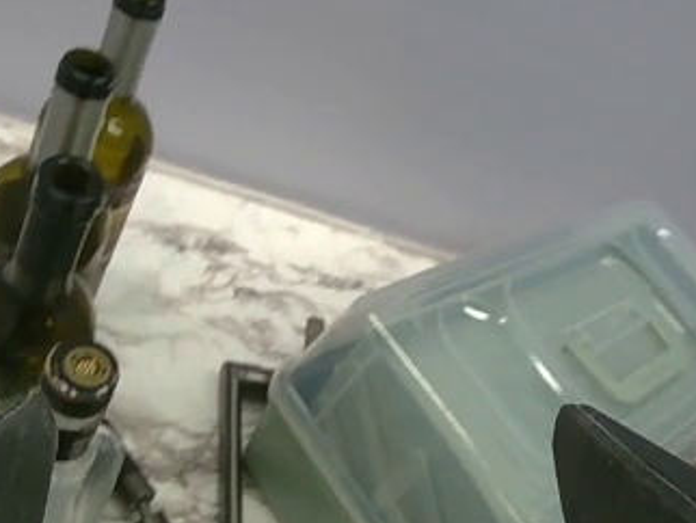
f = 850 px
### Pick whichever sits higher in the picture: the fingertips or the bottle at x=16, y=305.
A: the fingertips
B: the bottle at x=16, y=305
B: the bottle at x=16, y=305

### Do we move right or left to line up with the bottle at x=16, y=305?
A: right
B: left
B: left

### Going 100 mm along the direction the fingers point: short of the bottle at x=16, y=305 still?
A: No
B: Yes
B: Yes

